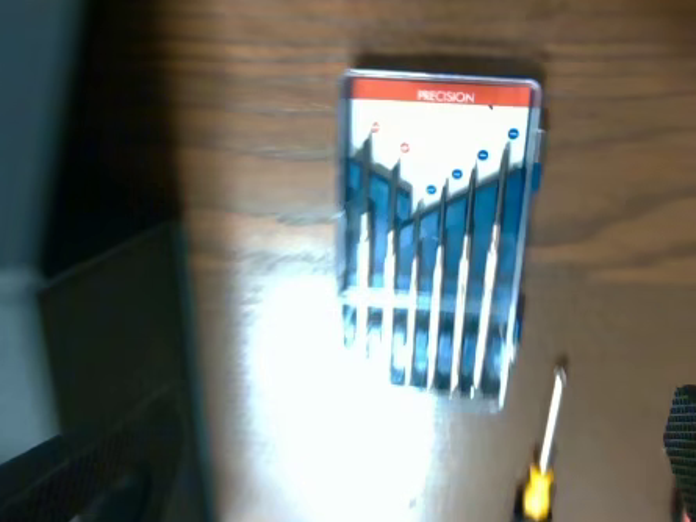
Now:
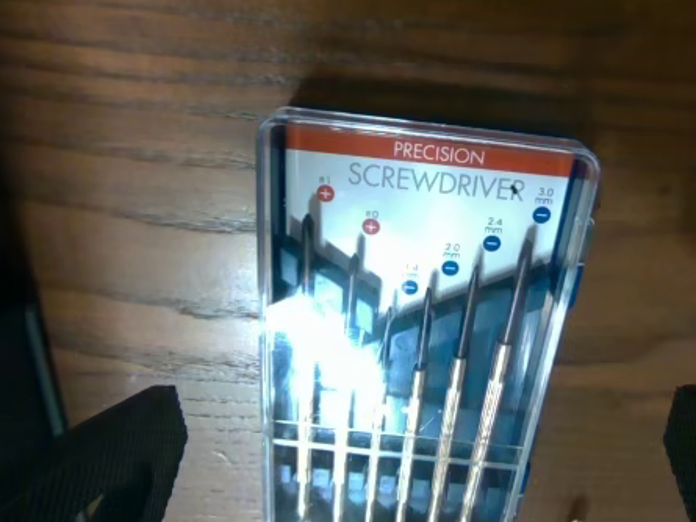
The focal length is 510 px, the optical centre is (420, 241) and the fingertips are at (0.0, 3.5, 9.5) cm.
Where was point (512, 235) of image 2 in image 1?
[495, 149]
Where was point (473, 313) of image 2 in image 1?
[472, 207]
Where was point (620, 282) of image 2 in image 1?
[569, 180]
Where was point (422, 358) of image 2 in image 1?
[441, 242]
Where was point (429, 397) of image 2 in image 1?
[447, 268]
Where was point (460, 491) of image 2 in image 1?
[474, 340]
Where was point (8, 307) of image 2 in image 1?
[156, 222]
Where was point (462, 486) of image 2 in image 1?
[474, 337]
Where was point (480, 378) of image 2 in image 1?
[482, 252]
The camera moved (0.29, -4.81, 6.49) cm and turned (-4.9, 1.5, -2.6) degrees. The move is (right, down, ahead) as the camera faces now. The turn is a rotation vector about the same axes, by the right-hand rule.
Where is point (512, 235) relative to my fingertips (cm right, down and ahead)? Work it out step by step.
Same point in image 1: (495, 149)
Lens distortion: small
Without the rotation = (495, 149) rotated by (4.9, -1.5, 2.6) degrees = (488, 107)
Shift in y = 107 − 235 = -128 px
Pixels from centre = 107 − 241 = -134 px
Depth = (focal length × move down − pixels from centre × move ahead) ÷ shift = (510 × (-4.81) − (-134) × 6.49) ÷ (-128) = (-2453.1 − (-869.66)) ÷ (-128) = -1583.44 ÷ (-128) = 12.4 cm
Right of the camera = (x − centre x) × depth ÷ focal length = (512 − 420) × 12.4 ÷ 510 = 2.2 cm
Down from the camera = (y − centre y) × depth ÷ focal length = (235 − 241) × 12.4 ÷ 510 = -0.1 cm
Offset = (right, down, depth) − fingertips = (2.2, -0.1, 12.4) − (0.0, 3.5, 9.5) = (2.2, -3.6, 2.9) cm
Is that point where the fingertips would close? no
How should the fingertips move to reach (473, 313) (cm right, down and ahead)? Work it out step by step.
Same point in image 1: (472, 207)
Lens distortion: small
Without the rotation = (472, 207) rotated by (4.9, -1.5, 2.6) degrees = (461, 165)
Shift in y = 165 − 313 = -148 px
Pixels from centre = 165 − 241 = -76 px
Depth = (focal length × move down − pixels from centre × move ahead) ÷ shift = (510 × (-4.81) − (-76) × 6.49) ÷ (-148) = (-2453.1 − (-493.24)) ÷ (-148) = -1959.86 ÷ (-148) = 13.2 cm
Right of the camera = (x − centre x) × depth ÷ focal length = (473 − 420) × 13.2 ÷ 510 = 1.4 cm
Down from the camera = (y − centre y) × depth ÷ focal length = (313 − 241) × 13.2 ÷ 510 = 1.9 cm
Offset = (right, down, depth) − fingertips = (1.4, 1.9, 13.2) − (0.0, 3.5, 9.5) = (1.4, -1.6, 3.7) cm
Is that point where the fingertips would close? no
